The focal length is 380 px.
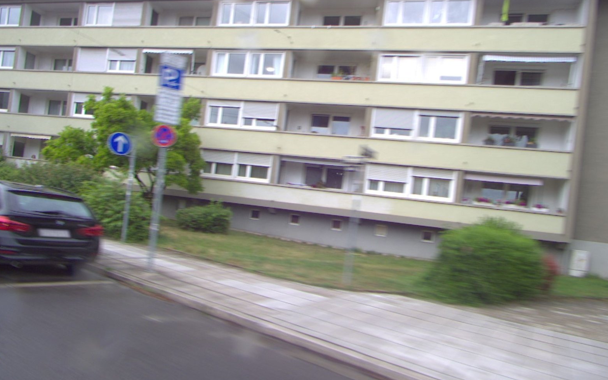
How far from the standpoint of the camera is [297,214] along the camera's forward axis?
20.9 metres

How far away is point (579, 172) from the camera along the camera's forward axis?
53.9 feet

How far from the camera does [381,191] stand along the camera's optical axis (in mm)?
19069

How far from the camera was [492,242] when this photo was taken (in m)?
8.20

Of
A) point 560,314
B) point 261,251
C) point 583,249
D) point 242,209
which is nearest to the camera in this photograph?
point 560,314

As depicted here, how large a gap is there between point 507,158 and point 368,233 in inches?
290

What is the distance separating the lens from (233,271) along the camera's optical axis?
852 cm

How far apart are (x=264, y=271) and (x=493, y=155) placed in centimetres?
1360

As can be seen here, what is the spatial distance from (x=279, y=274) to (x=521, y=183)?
1400 cm

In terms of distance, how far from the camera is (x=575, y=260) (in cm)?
1641

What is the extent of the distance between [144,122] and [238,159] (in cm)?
523

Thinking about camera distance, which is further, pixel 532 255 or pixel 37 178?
pixel 37 178

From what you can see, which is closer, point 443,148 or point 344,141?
point 443,148

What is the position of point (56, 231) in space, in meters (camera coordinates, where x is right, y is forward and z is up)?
(-3.86, 6.19, -0.64)

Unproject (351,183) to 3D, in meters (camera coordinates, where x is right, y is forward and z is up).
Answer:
(2.58, 20.71, 0.35)

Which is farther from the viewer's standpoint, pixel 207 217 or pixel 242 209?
pixel 242 209

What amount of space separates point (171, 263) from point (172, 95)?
3.46 metres

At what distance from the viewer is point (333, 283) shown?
7972mm

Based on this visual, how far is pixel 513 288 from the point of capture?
27.8ft

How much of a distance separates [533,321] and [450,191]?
11.9 meters

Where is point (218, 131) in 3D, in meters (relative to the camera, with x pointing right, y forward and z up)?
(-4.72, 21.92, 3.11)

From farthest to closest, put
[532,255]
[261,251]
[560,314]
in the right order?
[261,251] > [532,255] > [560,314]

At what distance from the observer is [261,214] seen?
2145 cm
